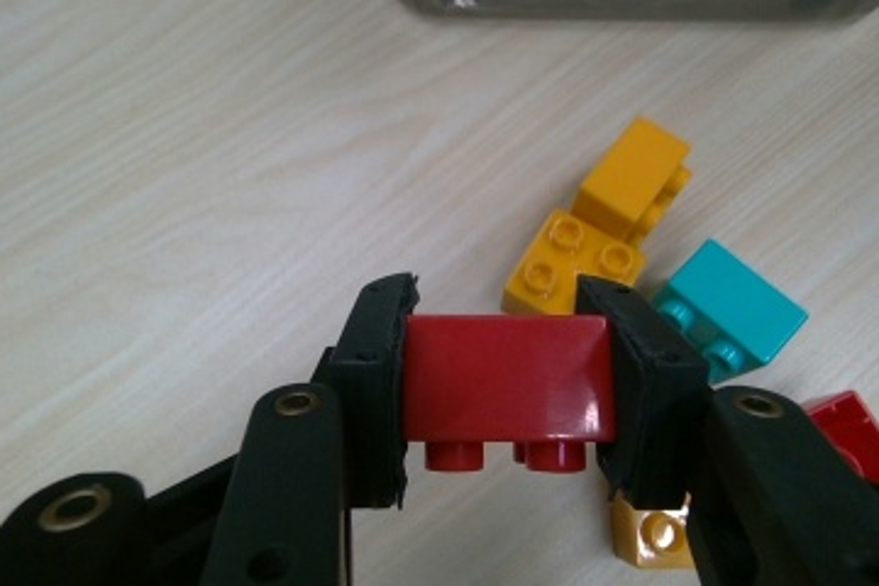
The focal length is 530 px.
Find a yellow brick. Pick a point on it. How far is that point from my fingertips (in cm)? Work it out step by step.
Where the fingertips would meet: pixel (494, 328), depth ~ 11.4 cm
Yellow brick: pixel (638, 177), depth ~ 15.2 cm
Ahead = object depth - fingertip depth = 15.2 - 11.4 = 3.8 cm
Right of the fingertips ~ 4.5 cm
Down from the fingertips ~ -4.1 cm
Distance = sqrt(ahead**2 + right**2 + down**2) = sqrt(3.8**2 + 4.5**2 + (-4.1)**2) = 7.2 cm
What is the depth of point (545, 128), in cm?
19.6
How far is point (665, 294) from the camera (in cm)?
14.4
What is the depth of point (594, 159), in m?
0.19
